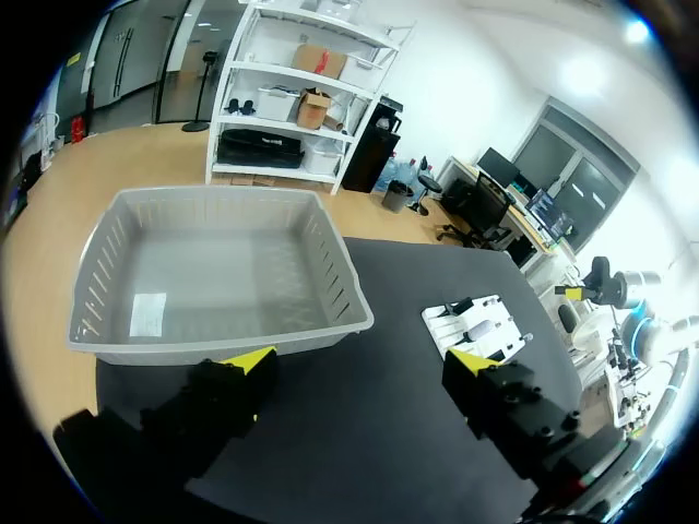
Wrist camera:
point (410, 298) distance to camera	40 cm
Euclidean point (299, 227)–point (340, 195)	188 cm
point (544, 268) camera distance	220 cm
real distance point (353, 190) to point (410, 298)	215 cm
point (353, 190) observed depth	235 cm
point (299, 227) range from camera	37 cm
